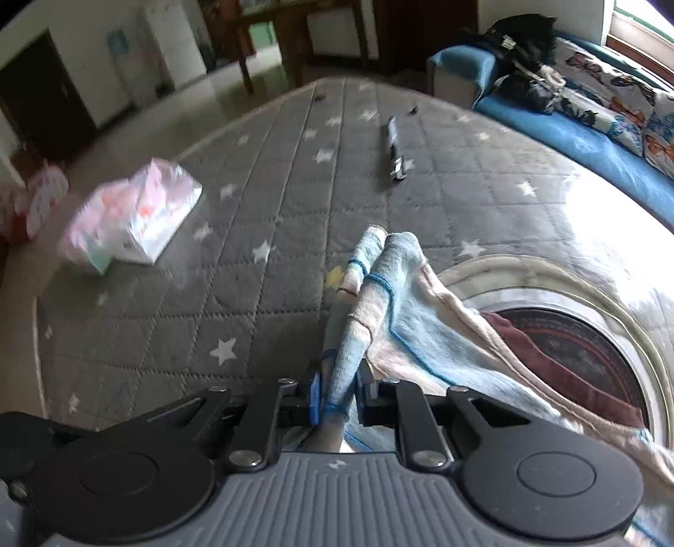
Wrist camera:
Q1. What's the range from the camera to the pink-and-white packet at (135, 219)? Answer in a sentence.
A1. It's about 10.8 in away.

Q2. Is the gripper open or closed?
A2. Mostly closed, gripping cloth.

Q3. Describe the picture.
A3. A black and grey gripper holds a striped cloth over a grey quilted surface with white stars, with a plastic packet and a pen-like object on it and a sofa in the background.

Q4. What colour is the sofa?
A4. The sofa is blue.

